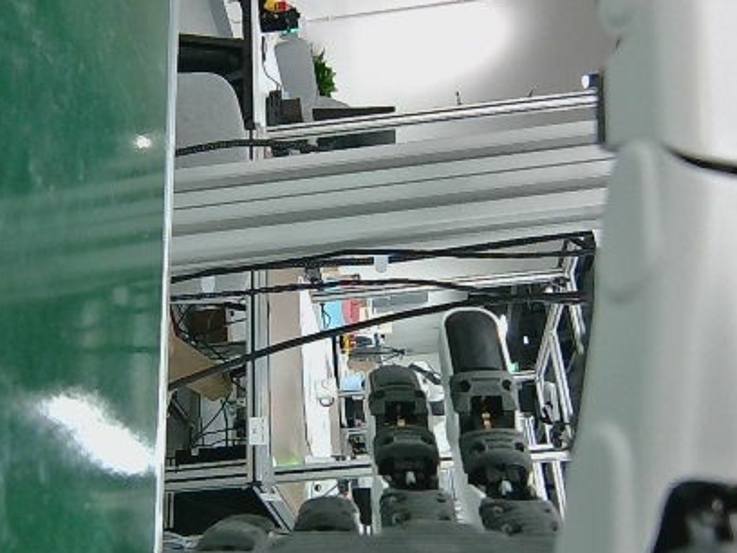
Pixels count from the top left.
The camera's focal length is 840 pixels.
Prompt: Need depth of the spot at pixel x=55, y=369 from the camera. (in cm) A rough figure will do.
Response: The depth is 20 cm.

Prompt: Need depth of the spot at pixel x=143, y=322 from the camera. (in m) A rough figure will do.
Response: The camera is 0.29 m from the spot at pixel x=143, y=322.

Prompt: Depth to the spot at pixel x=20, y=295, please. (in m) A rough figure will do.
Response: Close to 0.18 m.

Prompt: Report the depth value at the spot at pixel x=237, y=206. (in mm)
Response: About 499 mm.

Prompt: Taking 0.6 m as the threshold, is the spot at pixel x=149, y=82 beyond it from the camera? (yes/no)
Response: no

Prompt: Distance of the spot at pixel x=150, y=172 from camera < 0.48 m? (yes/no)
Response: yes

